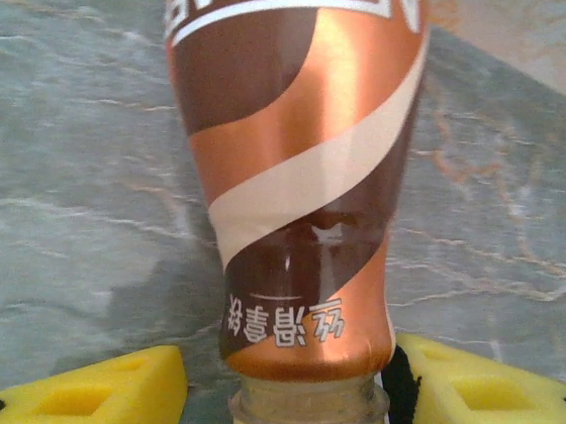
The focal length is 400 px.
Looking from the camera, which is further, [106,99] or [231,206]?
[106,99]

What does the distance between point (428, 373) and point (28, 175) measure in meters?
0.100

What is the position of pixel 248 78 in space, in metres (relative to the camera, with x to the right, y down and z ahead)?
(-0.005, -0.019, 0.055)

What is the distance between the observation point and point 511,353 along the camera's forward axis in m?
0.121

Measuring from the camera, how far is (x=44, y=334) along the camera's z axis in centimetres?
9.0

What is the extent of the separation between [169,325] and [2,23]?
3.59 inches

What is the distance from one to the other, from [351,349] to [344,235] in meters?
0.020

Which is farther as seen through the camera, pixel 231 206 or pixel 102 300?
pixel 102 300

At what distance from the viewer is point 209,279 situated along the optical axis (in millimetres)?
102

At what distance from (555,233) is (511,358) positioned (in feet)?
0.151

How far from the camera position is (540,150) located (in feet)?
0.463

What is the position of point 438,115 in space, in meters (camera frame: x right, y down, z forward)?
(0.052, -0.032, 0.133)

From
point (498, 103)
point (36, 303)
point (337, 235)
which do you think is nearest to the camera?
point (337, 235)

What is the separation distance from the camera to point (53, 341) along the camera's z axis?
9.0 centimetres

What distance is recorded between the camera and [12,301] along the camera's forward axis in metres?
0.090

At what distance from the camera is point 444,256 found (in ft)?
0.399

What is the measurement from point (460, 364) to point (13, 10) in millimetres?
138

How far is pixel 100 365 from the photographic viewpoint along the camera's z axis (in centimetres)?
7.8

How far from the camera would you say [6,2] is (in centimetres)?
10.4

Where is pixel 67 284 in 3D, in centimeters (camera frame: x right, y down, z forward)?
(-5.2, 1.7, 9.4)

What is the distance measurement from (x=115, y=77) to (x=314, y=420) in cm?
9.7

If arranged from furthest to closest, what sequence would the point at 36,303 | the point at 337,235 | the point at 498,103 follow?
the point at 498,103, the point at 36,303, the point at 337,235

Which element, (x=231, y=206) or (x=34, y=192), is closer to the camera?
(x=231, y=206)
